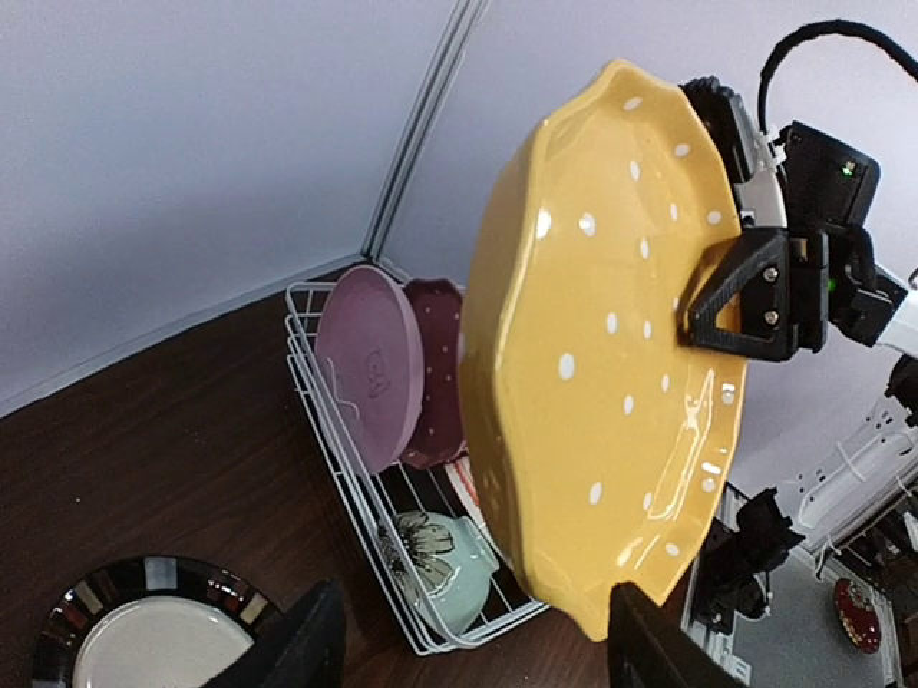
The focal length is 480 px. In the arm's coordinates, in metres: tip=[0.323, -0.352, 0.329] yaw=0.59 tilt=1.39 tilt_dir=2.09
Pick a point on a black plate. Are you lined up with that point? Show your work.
Black plate: at (119, 584)
Going straight down, the gripper lands: below the image
Error right in the image ≈ -0.181 m
Error up in the image ≈ 0.075 m
Image right, in the arm's axes = (cos(yaw), sin(yaw)) = (cos(0.59), sin(0.59)) = (0.831, 0.556)
Image up, in the arm's axes = (-sin(yaw), cos(yaw)) = (-0.556, 0.831)
Move = error right * image right + error up * image up = -0.181 * (0.831, 0.556) + 0.075 * (-0.556, 0.831) = (-0.192, -0.038) m
Target = tip + move = (0.323, -0.352) + (-0.192, -0.038) = (0.131, -0.390) m
Distance to move = sqrt((-0.192)^2 + (-0.038)^2) = 0.196 m
Lined up (within 0.02 m)? 0.196 >= 0.02, so no
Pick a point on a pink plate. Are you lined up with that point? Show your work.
Pink plate: at (367, 343)
Going straight down, the gripper lands: below the image
Error right in the image ≈ -0.040 m
Error up in the image ≈ 0.339 m
Image right, in the arm's axes = (cos(yaw), sin(yaw)) = (cos(0.59), sin(0.59)) = (0.831, 0.556)
Image up, in the arm's axes = (-sin(yaw), cos(yaw)) = (-0.556, 0.831)
Move = error right * image right + error up * image up = -0.040 * (0.831, 0.556) + 0.339 * (-0.556, 0.831) = (-0.222, 0.259) m
Target = tip + move = (0.323, -0.352) + (-0.222, 0.259) = (0.101, -0.093) m
Distance to move = sqrt((-0.222)^2 + 0.259^2) = 0.341 m
Lined up (within 0.02 m)? 0.341 >= 0.02, so no
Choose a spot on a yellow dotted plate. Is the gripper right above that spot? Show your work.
Yellow dotted plate: at (604, 423)
Going straight down, the gripper lands: below the image
Error right in the image ≈ 0.039 m
Error up in the image ≈ 0.064 m
Image right, in the arm's axes = (cos(yaw), sin(yaw)) = (cos(0.59), sin(0.59)) = (0.831, 0.556)
Image up, in the arm's axes = (-sin(yaw), cos(yaw)) = (-0.556, 0.831)
Move = error right * image right + error up * image up = 0.039 * (0.831, 0.556) + 0.064 * (-0.556, 0.831) = (-0.003, 0.075) m
Target = tip + move = (0.323, -0.352) + (-0.003, 0.075) = (0.320, -0.277) m
Distance to move = sqrt((-0.003)^2 + 0.075^2) = 0.075 m
Lined up (within 0.02 m)? 0.075 >= 0.02, so no
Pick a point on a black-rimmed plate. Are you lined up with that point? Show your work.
Black-rimmed plate: at (148, 622)
Going straight down, the gripper lands: below the image
Error right in the image ≈ -0.149 m
Error up in the image ≈ 0.058 m
Image right, in the arm's axes = (cos(yaw), sin(yaw)) = (cos(0.59), sin(0.59)) = (0.831, 0.556)
Image up, in the arm's axes = (-sin(yaw), cos(yaw)) = (-0.556, 0.831)
Move = error right * image right + error up * image up = -0.149 * (0.831, 0.556) + 0.058 * (-0.556, 0.831) = (-0.156, -0.035) m
Target = tip + move = (0.323, -0.352) + (-0.156, -0.035) = (0.167, -0.387) m
Distance to move = sqrt((-0.156)^2 + (-0.035)^2) = 0.160 m
Lined up (within 0.02 m)? 0.160 >= 0.02, so no
